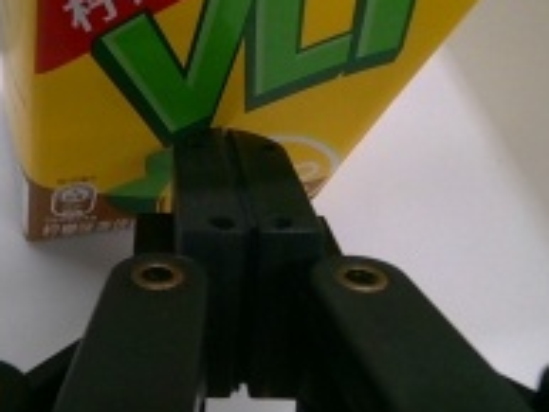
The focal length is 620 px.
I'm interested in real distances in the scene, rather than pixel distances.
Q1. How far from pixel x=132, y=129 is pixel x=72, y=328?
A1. Approx. 0.051 meters.

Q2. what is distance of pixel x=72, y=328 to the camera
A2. Approx. 0.119 meters.

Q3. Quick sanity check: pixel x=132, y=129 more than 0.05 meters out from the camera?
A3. Yep.

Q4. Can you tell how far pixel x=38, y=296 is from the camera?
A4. Approx. 0.119 meters.

